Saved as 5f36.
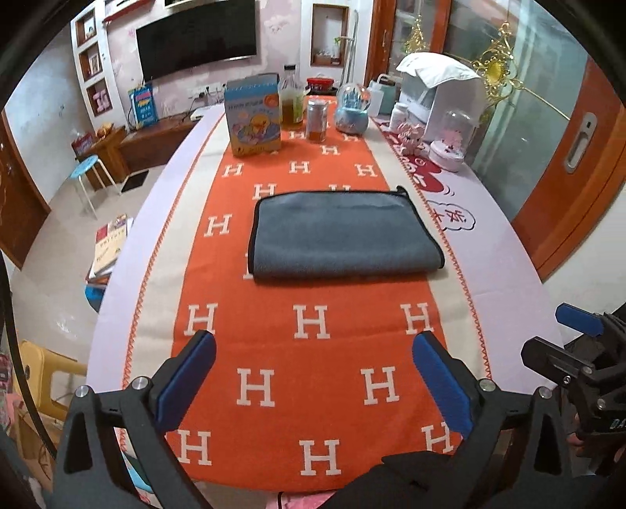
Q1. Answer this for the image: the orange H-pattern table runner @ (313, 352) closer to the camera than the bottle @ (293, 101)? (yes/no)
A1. Yes.

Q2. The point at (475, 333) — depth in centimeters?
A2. The estimated depth of the point at (475, 333) from the camera is 29.4 centimetres.

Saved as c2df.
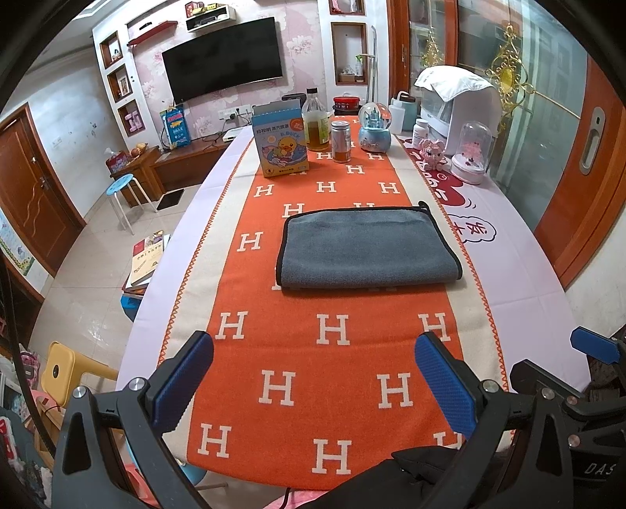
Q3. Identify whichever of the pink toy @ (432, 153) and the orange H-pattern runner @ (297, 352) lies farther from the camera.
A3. Looking at the pink toy @ (432, 153) and the orange H-pattern runner @ (297, 352), the one further back is the pink toy.

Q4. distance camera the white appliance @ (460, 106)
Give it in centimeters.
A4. The distance between the camera and the white appliance @ (460, 106) comes out to 48.1 centimetres.

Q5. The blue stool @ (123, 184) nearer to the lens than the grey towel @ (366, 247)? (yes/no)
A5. No.

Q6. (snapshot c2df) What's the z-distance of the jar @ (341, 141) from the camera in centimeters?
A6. From the lens, the jar @ (341, 141) is about 57.2 centimetres away.

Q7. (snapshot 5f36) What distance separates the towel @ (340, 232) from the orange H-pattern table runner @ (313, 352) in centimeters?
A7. The real-world distance between the towel @ (340, 232) and the orange H-pattern table runner @ (313, 352) is approximately 18.9 centimetres.

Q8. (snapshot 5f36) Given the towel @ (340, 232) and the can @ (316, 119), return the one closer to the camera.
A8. In the depth comparison of the towel @ (340, 232) and the can @ (316, 119), the closer one is the towel.

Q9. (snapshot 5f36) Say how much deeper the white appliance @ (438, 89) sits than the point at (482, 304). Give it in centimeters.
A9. With the point at (482, 304) set to zero depth, the white appliance @ (438, 89) sits at 14.6 centimetres.

